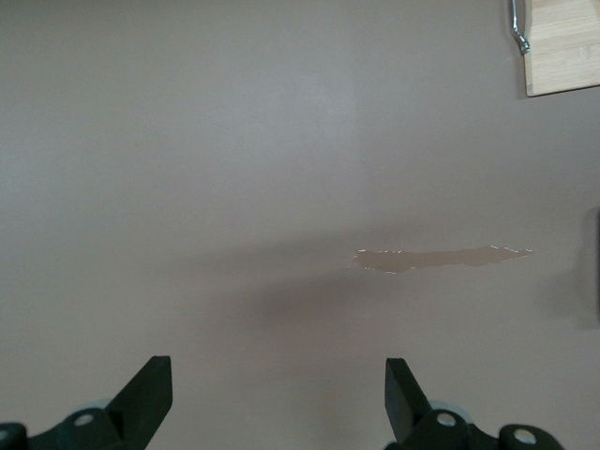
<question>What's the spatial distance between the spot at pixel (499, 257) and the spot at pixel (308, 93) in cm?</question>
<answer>It's about 39.2 cm.</answer>
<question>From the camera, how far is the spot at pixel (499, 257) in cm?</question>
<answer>Roughly 57.5 cm.</answer>
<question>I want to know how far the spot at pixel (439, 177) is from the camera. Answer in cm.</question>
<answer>Somewhere near 55.2 cm.</answer>
